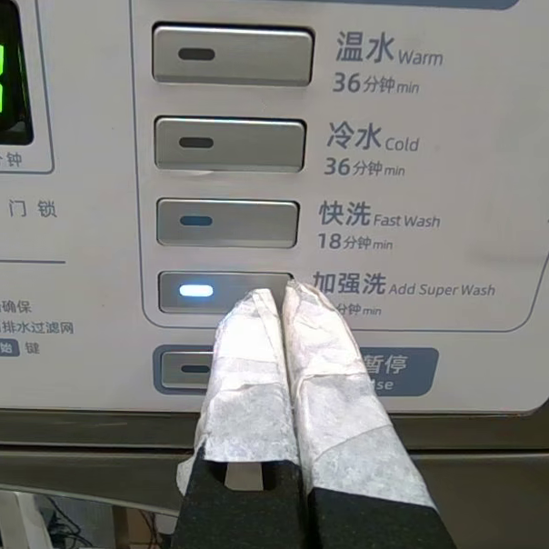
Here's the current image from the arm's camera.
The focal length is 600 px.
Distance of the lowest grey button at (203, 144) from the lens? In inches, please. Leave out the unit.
5

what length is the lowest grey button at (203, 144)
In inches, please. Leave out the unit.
1

